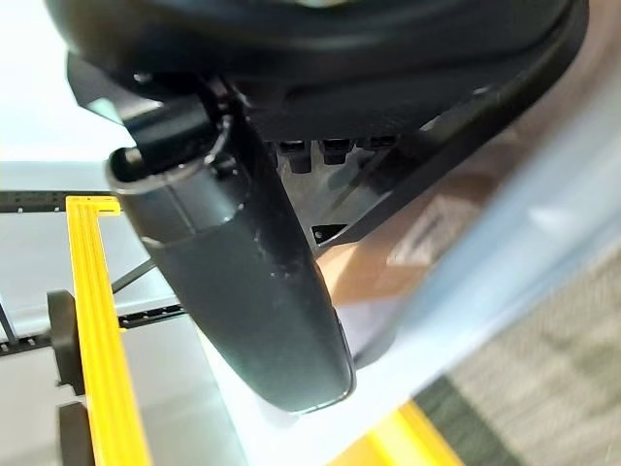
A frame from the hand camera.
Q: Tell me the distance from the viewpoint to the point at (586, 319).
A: roughly 45.6 centimeters
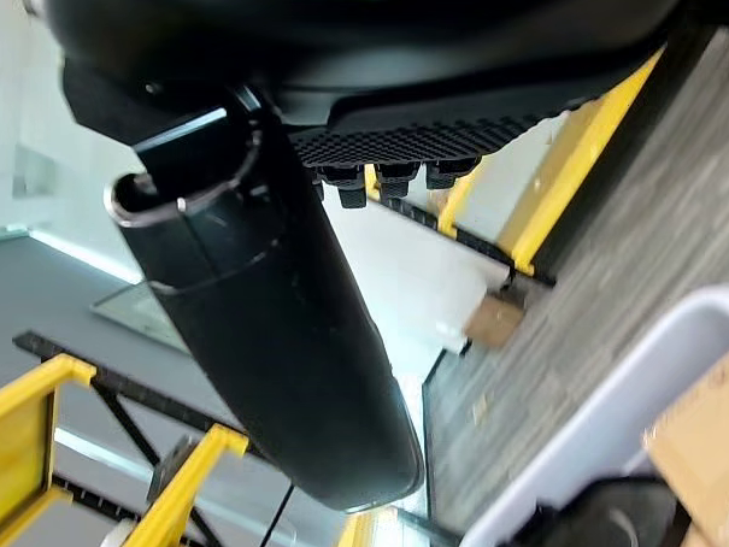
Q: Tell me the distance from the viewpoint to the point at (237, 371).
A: roughly 6.1 centimeters
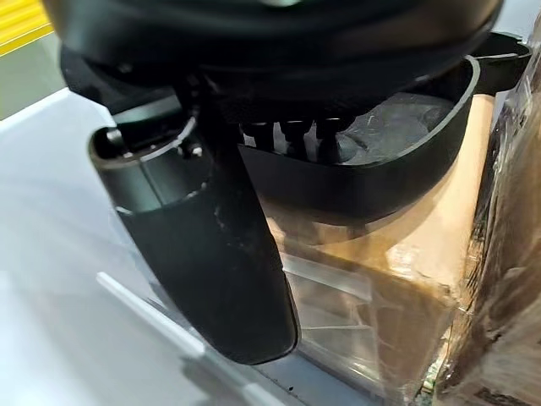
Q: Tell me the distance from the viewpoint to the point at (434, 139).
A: roughly 10.6 centimeters
